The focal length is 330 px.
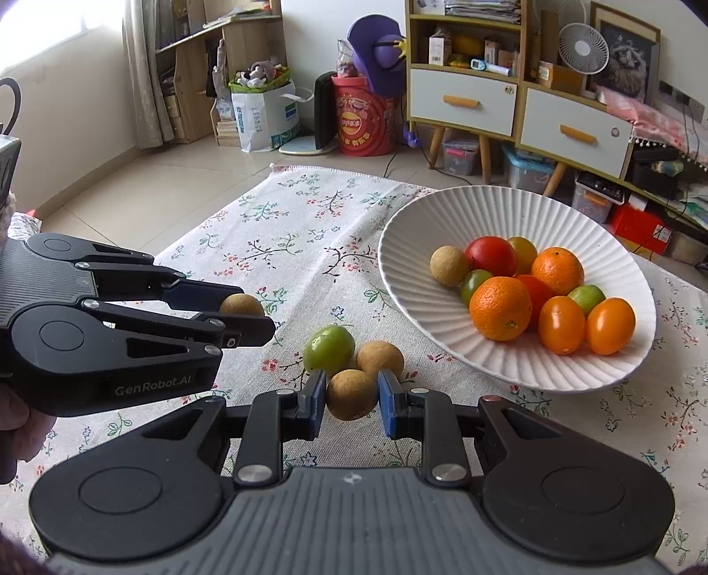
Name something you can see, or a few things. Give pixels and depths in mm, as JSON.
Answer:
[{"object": "white ribbed bowl", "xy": [447, 212], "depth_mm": 258}, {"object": "green fruit", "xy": [328, 347], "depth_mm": 185}, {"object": "brown fruit", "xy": [379, 358], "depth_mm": 178}]

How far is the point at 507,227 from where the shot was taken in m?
0.255

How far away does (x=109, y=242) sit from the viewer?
0.973 meters

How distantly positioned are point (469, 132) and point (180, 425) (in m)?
1.215

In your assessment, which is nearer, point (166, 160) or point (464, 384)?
point (464, 384)

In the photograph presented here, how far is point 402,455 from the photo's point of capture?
158 millimetres

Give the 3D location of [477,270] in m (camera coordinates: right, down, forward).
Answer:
(0.081, -0.020, 0.202)

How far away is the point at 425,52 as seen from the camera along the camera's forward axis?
85.5cm

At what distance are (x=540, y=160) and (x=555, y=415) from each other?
108.3 cm

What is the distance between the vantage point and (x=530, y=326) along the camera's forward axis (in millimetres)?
179

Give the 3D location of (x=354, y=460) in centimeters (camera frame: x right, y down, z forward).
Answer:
(0.2, 8.3, 15.8)

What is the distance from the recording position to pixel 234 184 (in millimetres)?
1188

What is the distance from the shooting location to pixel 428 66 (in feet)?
2.740

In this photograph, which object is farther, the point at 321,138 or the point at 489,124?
the point at 321,138

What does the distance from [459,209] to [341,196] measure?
14.4cm

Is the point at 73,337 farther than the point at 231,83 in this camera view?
No

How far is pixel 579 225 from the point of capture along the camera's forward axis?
23.1cm

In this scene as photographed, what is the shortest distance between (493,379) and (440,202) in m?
0.152
